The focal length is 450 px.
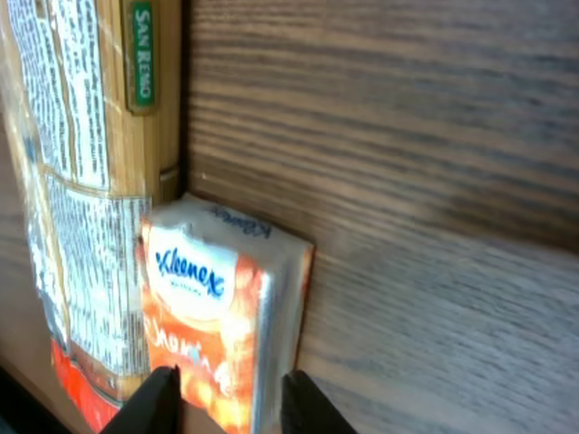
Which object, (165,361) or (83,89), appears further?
(165,361)

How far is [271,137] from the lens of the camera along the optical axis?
131mm

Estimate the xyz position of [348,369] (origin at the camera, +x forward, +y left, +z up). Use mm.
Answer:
(145, -18, -49)

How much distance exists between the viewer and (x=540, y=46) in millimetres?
91

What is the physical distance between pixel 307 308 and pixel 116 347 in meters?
0.079

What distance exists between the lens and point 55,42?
4.56 inches

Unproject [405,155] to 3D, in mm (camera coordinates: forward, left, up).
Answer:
(112, -27, 15)

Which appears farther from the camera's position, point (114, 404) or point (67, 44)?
point (114, 404)

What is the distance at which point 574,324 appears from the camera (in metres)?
0.105

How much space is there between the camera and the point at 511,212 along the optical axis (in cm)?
10.4

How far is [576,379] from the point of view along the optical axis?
4.27 inches

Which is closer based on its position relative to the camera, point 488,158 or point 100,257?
point 488,158

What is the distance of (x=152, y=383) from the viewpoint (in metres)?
0.079

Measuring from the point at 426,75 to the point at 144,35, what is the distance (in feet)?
0.239

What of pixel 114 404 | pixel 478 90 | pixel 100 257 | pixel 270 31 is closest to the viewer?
pixel 478 90

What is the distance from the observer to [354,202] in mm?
123

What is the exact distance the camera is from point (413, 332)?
12.7 cm

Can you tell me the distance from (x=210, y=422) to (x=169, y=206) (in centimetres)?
11.5

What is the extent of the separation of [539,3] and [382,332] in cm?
8.7

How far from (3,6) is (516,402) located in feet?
0.575

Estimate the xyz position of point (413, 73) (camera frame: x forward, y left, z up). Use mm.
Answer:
(104, -27, 32)

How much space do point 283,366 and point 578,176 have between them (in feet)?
0.320

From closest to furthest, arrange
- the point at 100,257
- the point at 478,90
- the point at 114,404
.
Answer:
the point at 478,90 < the point at 100,257 < the point at 114,404
